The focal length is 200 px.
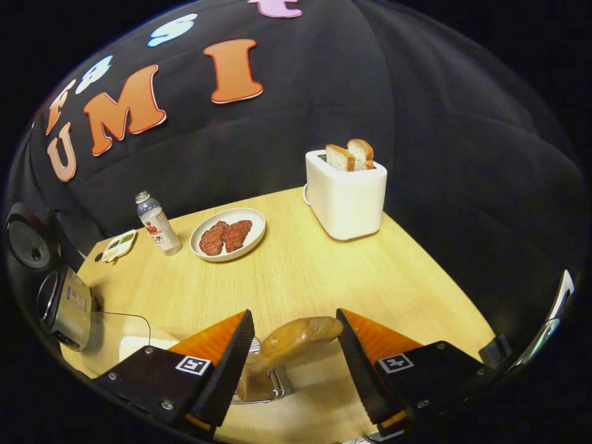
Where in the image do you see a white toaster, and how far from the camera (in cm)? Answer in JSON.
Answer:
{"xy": [345, 198], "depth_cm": 33.9}

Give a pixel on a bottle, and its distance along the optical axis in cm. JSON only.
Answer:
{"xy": [158, 222], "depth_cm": 39.6}

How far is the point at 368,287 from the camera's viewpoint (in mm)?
303

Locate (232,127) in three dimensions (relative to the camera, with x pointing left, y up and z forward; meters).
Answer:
(0.194, 0.332, 0.524)

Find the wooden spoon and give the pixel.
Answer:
(300, 336)

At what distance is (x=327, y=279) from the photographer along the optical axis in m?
0.336

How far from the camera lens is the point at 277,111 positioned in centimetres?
52.3

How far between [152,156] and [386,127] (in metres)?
0.845

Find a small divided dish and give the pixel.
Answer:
(119, 245)

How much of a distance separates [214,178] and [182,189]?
12.9cm

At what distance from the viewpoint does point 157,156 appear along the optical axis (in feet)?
1.675

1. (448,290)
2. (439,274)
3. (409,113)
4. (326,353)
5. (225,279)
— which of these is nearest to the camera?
(326,353)

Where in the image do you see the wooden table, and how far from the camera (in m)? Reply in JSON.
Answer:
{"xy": [297, 271], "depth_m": 0.361}

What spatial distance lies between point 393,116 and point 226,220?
2.384 ft

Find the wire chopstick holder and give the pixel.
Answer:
(266, 388)

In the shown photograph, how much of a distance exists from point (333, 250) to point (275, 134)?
1.445ft

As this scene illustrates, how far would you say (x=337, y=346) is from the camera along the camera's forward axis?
0.724 feet

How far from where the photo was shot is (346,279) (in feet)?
1.074

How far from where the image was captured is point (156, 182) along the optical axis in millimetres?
564

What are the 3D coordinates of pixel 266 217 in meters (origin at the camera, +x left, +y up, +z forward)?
(0.082, 0.013, 0.541)

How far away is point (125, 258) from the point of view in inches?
18.36

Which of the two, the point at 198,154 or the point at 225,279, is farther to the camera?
the point at 198,154

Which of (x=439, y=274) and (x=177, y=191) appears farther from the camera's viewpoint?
(x=177, y=191)
